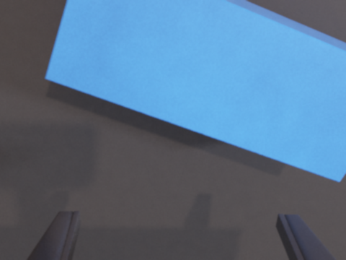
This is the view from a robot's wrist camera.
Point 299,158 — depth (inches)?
6.3 in or so.
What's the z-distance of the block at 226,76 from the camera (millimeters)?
It's roughly 142 mm from the lens.
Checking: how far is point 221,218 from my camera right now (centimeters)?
23.1 cm or so.
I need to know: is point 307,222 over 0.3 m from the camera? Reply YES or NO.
NO
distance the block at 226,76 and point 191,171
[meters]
0.084 m
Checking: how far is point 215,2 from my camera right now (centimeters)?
Around 13.1 cm.
